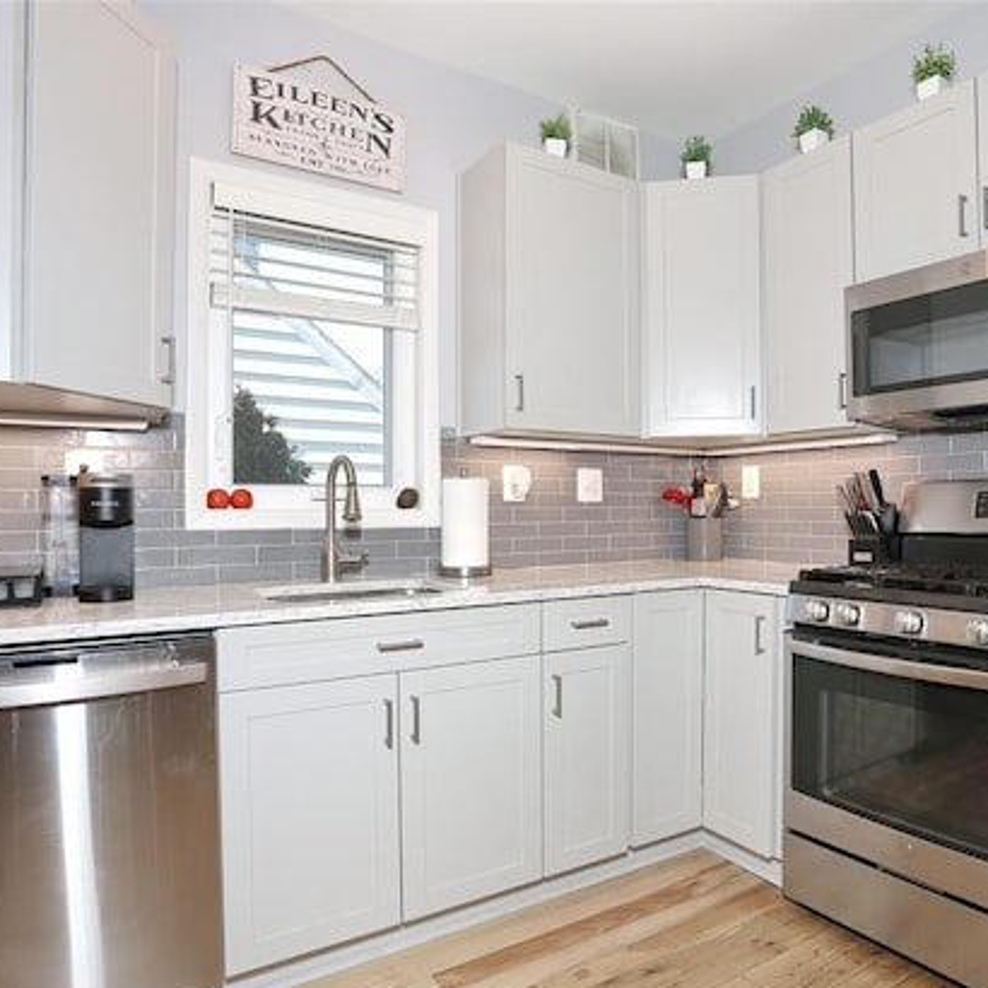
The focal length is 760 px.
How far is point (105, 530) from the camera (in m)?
1.904
